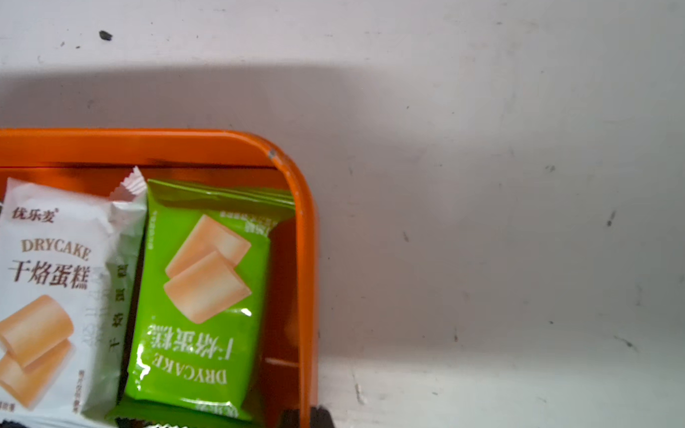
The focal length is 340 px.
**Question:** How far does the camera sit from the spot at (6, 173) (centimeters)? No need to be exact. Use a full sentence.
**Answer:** The camera is separated from the spot at (6, 173) by 12 cm.

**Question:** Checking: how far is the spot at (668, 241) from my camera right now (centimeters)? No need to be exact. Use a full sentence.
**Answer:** The spot at (668, 241) is at a depth of 16 cm.

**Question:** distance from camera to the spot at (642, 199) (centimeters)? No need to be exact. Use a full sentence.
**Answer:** The distance from the camera to the spot at (642, 199) is 16 cm.

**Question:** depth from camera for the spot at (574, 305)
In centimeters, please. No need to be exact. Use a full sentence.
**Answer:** Looking through the camera, the spot at (574, 305) is about 16 cm away.

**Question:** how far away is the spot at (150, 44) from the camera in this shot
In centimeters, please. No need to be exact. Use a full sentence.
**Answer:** The spot at (150, 44) lies at roughly 15 cm from the camera.

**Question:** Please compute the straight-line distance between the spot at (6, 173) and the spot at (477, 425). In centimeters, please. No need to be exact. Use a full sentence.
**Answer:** The distance of the spot at (6, 173) from the spot at (477, 425) is about 22 cm.

